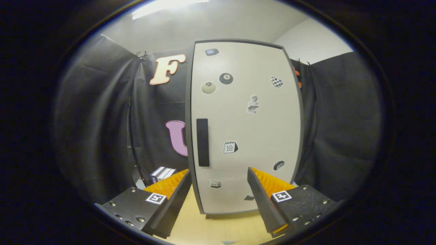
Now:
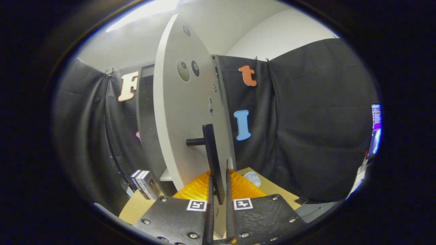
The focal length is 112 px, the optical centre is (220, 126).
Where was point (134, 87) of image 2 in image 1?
[171, 71]
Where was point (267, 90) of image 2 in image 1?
[310, 94]
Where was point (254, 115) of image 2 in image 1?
hidden
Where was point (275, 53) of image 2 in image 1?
[315, 57]
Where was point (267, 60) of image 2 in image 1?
[308, 63]
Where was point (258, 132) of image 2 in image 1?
hidden
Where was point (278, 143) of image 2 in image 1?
[313, 151]
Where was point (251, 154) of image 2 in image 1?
hidden
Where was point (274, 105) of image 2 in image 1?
[315, 111]
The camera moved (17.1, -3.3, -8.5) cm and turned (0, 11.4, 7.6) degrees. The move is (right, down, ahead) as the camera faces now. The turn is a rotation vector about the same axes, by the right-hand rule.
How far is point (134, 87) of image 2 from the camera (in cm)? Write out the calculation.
Match in image 1: (171, 71)
Lens distortion: too large to triangulate
Estimated depth: about 68.7 cm
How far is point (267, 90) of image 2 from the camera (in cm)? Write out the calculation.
Match in image 1: (310, 94)
Lens distortion: too large to triangulate
Estimated depth: about 100.4 cm
